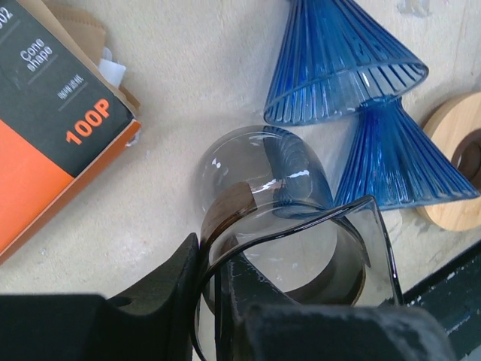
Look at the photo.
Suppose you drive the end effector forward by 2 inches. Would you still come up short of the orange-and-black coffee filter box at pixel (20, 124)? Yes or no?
no
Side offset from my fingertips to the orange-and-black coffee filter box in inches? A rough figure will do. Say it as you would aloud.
left three inches
